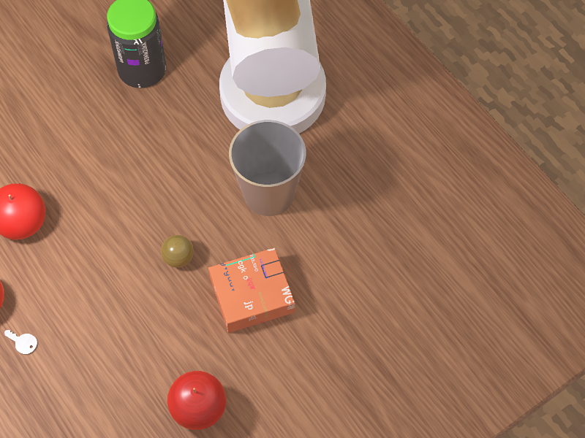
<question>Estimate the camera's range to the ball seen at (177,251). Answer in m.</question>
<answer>The camera is 1.46 m from the ball seen at (177,251).</answer>
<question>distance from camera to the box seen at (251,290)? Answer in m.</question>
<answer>It's roughly 1.44 m from the lens.</answer>
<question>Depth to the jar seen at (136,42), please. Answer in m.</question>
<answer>Roughly 1.51 m from the viewpoint.</answer>
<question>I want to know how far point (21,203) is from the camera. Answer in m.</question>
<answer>1.46 m from the camera.</answer>
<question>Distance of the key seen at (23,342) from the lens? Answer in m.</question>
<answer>Approximately 1.44 m.</answer>
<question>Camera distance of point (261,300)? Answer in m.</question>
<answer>I'd estimate 1.44 m.</answer>
